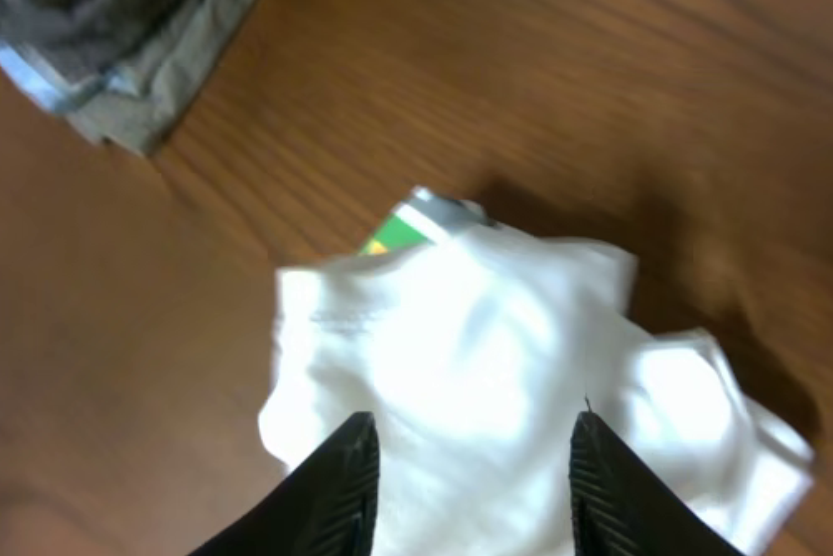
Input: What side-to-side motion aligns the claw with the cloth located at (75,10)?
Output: Left 21.9 centimetres.
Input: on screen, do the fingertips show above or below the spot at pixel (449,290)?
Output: Below.
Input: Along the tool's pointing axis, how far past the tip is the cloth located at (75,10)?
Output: ~24.6 centimetres.
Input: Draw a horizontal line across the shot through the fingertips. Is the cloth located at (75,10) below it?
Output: No.
